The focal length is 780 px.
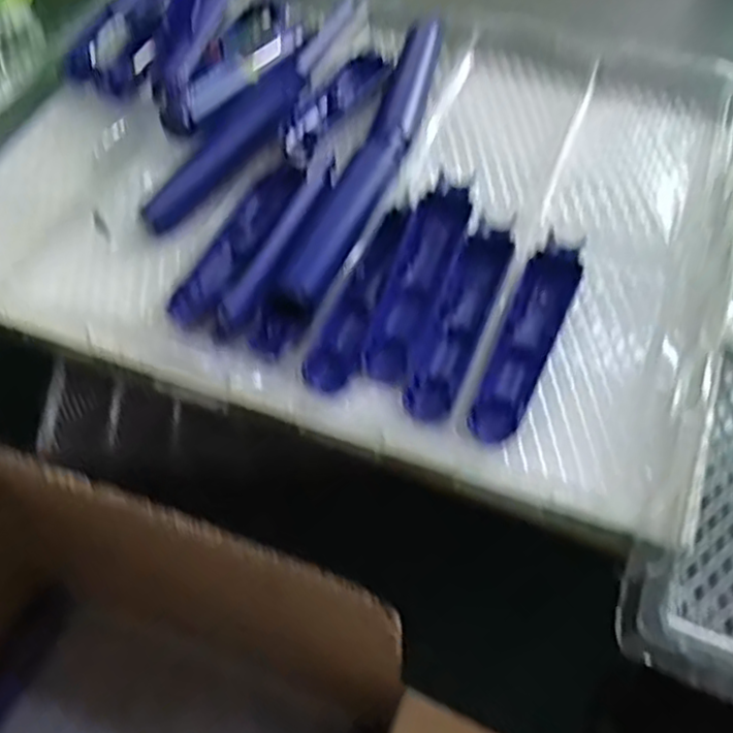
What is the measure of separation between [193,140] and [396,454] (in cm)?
28.6

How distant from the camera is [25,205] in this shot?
0.585 meters

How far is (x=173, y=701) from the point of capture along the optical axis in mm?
679

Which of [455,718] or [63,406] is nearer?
[455,718]

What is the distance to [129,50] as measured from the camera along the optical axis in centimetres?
67.8

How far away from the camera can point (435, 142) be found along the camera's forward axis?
0.626 metres

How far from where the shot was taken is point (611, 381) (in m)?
0.495

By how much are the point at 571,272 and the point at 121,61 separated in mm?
428

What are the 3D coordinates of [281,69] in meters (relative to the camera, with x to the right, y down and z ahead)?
(-0.068, -0.238, 0.627)

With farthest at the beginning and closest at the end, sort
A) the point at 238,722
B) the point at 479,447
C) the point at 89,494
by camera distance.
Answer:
the point at 238,722, the point at 479,447, the point at 89,494

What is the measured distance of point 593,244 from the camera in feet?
1.826

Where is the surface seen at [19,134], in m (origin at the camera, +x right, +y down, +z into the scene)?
(-0.286, -0.191, 0.644)

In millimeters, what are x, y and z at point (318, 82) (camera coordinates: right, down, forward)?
(-39, -231, 636)

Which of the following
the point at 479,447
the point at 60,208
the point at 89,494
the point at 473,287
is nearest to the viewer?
the point at 89,494

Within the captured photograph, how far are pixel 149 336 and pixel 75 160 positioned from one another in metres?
0.207

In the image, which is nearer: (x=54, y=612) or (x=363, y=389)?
(x=363, y=389)

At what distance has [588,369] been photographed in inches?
19.78

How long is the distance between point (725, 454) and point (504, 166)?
27.7 cm

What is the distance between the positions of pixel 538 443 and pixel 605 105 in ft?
1.103

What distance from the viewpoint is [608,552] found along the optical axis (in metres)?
0.448

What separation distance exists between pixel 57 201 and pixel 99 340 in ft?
0.490

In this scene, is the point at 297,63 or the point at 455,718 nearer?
the point at 455,718

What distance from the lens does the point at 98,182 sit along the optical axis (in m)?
0.609
